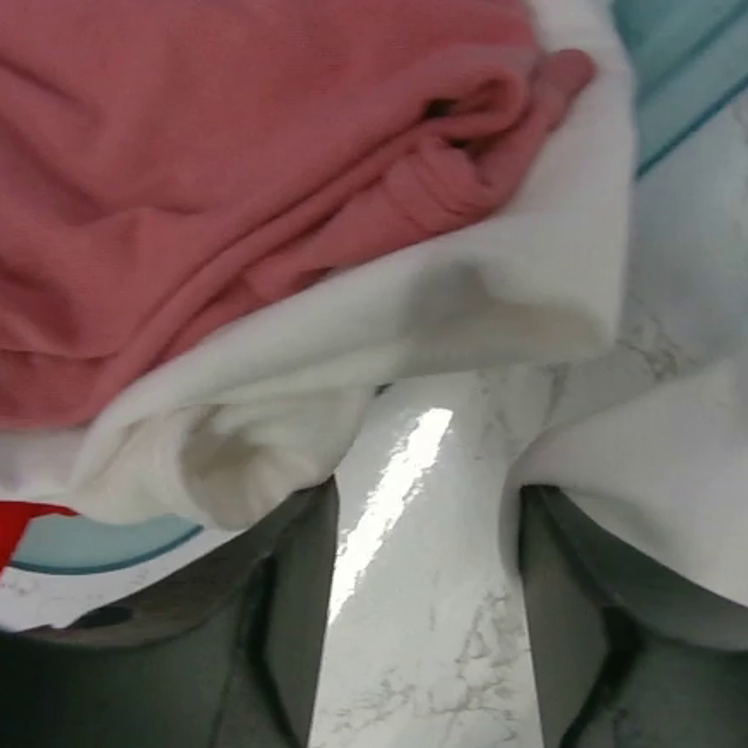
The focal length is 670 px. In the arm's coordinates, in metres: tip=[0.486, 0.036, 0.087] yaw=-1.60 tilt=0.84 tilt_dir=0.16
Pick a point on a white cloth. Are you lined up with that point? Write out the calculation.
White cloth: pixel (245, 421)
Spot straight below the gripper: (473, 453)
Error right in the picture: about -0.029 m
Error up in the picture: about 0.017 m
Picture right, in the arm's axes = (cos(yaw), sin(yaw)) = (cos(-1.60), sin(-1.60)) = (-0.029, -1.000)
Picture up, in the arm's axes = (-sin(yaw), cos(yaw)) = (1.000, -0.029)
Move = error right * picture right + error up * picture up = -0.029 * (-0.029, -1.000) + 0.017 * (1.000, -0.029) = (0.018, 0.029) m
Goal = tip + move = (0.486, 0.036) + (0.018, 0.029) = (0.504, 0.065) m
Length of the move = sqrt(0.018^2 + 0.029^2) = 0.034 m
Lined up (within 0.02 m)? 0.034 >= 0.02, so no
